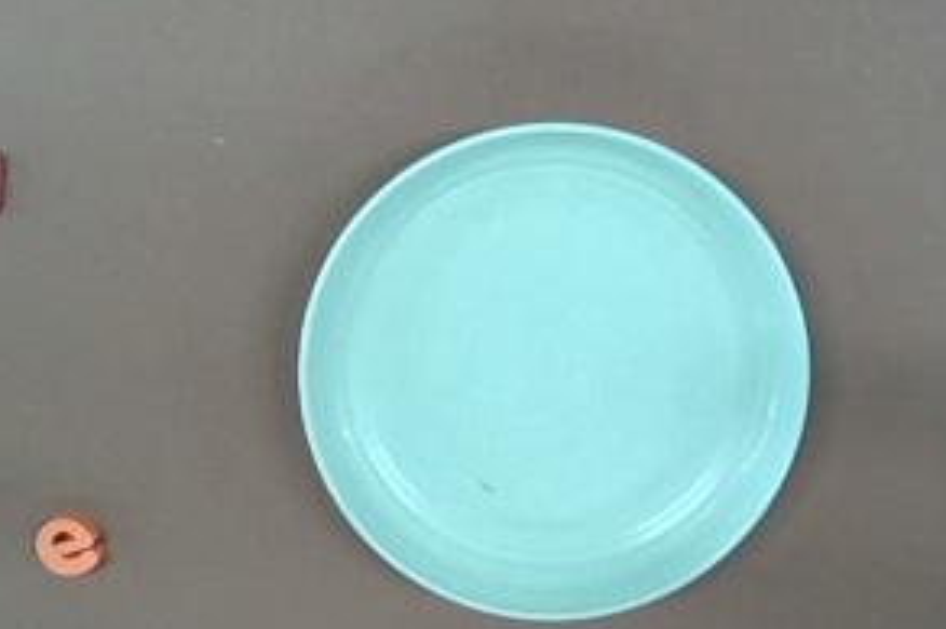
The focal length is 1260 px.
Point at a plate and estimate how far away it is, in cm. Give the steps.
Pixel: (555, 355)
Endpoints: (299, 371), (808, 371)
Apparent size = 808 - 299 = 509 px
Physical size: about 19.8 cm
Depth = focal length * physical size / apparent size = 1260 * 19.8 / 509 = 49.0 cm
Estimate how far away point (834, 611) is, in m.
0.537
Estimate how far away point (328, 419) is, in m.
0.499
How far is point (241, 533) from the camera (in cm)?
53.3
